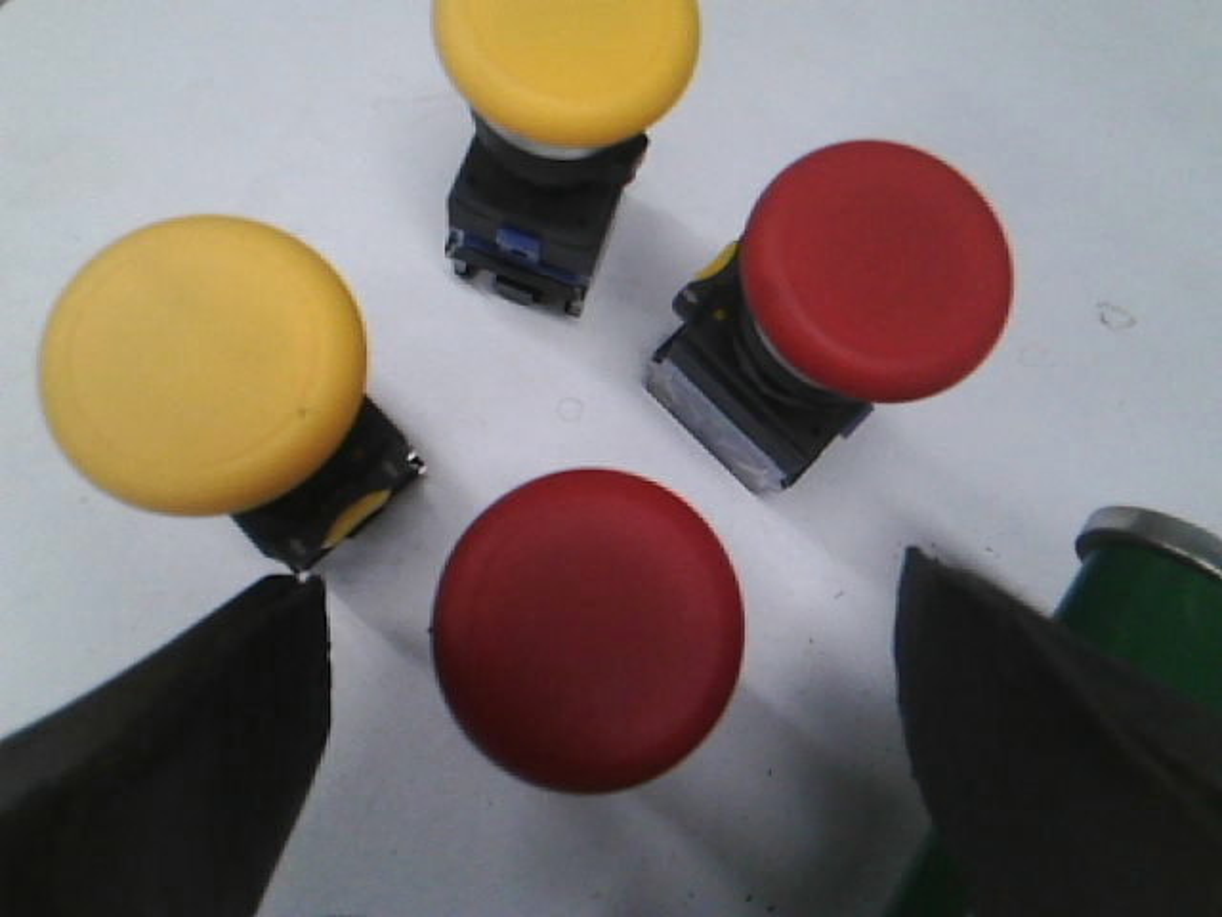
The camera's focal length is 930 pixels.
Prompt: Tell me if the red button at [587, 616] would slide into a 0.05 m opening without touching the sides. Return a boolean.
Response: true

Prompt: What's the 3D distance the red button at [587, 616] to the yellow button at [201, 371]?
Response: approximately 0.055 m

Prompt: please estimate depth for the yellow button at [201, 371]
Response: approximately 0.114 m

